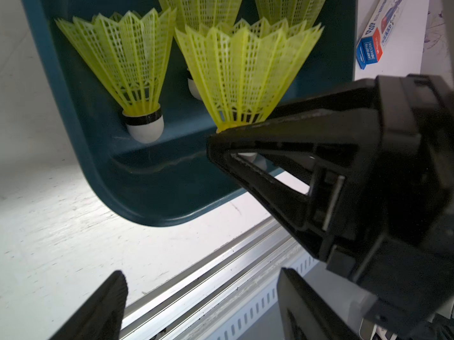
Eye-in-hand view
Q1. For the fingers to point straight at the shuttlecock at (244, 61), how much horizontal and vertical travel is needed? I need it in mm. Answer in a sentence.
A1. You'd go 19 mm to the right and 80 mm up.

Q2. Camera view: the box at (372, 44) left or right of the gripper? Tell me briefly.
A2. Right for the box at (372, 44).

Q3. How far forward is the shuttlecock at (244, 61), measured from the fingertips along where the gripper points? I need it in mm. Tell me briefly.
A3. The shuttlecock at (244, 61): 55 mm.

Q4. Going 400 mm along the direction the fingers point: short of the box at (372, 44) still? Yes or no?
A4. No.

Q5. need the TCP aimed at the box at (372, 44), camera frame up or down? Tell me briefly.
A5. Up, toward the box at (372, 44).

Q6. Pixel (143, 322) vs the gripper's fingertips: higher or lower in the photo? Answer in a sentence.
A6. In the photo, pixel (143, 322) appears lower than the gripper's fingertips.

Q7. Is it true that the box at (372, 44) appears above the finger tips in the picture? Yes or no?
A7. Yes.

